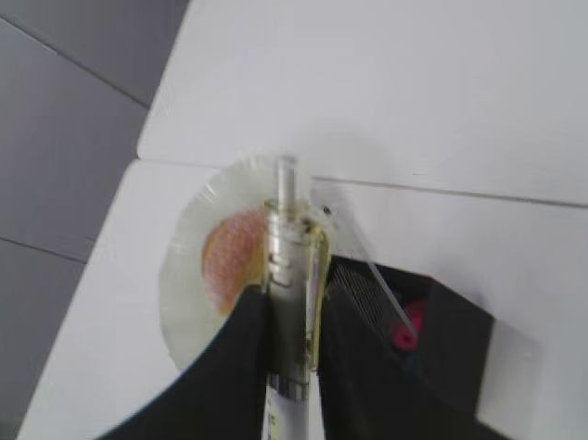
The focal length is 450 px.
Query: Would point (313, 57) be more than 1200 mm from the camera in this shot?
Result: No
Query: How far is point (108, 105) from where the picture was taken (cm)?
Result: The depth is 111.7 cm.
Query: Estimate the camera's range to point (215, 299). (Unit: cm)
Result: Close to 45.2 cm.
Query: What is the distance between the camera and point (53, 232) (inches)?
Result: I'd say 42.6 in.
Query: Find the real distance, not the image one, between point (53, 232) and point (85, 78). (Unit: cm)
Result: Just about 36.9 cm.
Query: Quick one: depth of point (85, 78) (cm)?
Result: The camera is 106.5 cm from point (85, 78).
